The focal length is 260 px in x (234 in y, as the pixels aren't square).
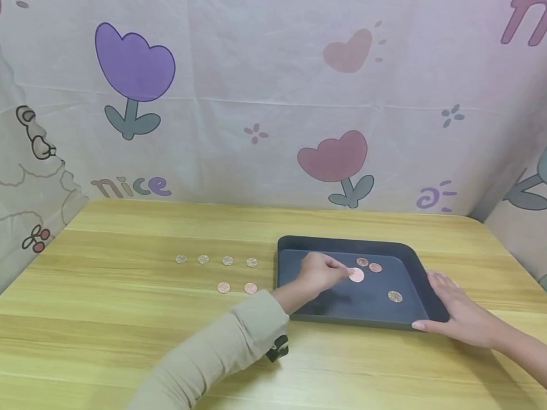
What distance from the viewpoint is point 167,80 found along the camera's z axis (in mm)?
470

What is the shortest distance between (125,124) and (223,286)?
16.64 inches

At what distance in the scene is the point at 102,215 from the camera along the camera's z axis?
2.019 feet

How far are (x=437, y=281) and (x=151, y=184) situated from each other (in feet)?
2.111

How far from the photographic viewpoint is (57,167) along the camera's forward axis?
1.802 feet

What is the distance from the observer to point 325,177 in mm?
627

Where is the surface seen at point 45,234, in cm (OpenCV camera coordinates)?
(-49.3, 7.1, 52.7)

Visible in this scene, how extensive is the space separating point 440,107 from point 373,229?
0.970 ft

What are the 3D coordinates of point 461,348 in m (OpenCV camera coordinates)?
(0.287, 0.246, 0.438)

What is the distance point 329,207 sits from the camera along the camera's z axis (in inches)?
27.65

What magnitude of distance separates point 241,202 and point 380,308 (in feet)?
1.299

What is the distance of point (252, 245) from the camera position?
575mm

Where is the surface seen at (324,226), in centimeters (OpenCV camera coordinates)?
(11.5, 5.4, 62.2)

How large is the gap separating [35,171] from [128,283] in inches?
12.85

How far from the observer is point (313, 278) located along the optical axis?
0.376m

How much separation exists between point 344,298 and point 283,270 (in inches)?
4.84

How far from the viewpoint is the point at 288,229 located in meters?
0.608

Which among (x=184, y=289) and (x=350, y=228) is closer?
(x=184, y=289)

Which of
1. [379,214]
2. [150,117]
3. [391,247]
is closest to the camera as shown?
[150,117]

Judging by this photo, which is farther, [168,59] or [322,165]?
[322,165]

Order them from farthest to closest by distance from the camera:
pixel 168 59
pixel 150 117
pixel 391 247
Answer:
pixel 391 247, pixel 150 117, pixel 168 59

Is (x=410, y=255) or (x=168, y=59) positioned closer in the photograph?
(x=168, y=59)

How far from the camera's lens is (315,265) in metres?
0.402
